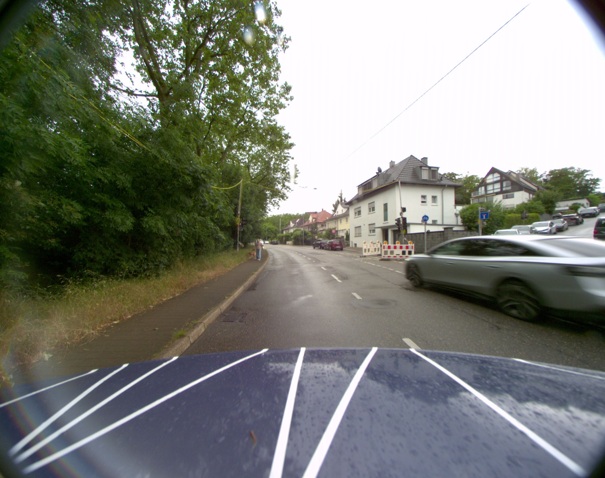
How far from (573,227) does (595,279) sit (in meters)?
40.9

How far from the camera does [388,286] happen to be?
7.33 m

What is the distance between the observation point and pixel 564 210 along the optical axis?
179ft

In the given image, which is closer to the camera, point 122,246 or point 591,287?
point 591,287

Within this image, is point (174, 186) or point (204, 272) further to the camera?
point (204, 272)

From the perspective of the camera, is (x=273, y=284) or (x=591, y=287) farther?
(x=273, y=284)

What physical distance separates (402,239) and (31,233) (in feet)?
69.0

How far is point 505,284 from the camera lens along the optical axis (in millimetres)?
3911

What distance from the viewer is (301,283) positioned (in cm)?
805

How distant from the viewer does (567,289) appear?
9.82 feet

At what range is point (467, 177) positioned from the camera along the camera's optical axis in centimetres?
7073

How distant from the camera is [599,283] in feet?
9.00

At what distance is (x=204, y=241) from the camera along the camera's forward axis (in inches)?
438

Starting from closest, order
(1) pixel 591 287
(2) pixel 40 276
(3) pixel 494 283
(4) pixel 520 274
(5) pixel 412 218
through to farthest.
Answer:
(1) pixel 591 287 → (4) pixel 520 274 → (3) pixel 494 283 → (2) pixel 40 276 → (5) pixel 412 218

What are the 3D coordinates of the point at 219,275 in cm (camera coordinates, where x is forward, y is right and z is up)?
(906, -358, -144)

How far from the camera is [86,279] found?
459 centimetres

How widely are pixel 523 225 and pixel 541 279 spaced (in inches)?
1312

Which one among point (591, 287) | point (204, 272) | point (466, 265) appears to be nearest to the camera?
point (591, 287)

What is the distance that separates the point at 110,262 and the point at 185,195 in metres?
2.69

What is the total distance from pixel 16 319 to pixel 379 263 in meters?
14.1

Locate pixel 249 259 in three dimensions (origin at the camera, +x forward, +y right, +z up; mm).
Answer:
(17040, -4328, -1454)

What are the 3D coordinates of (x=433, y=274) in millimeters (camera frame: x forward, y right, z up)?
(5852, 3561, -905)

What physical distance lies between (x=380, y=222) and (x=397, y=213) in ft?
11.5
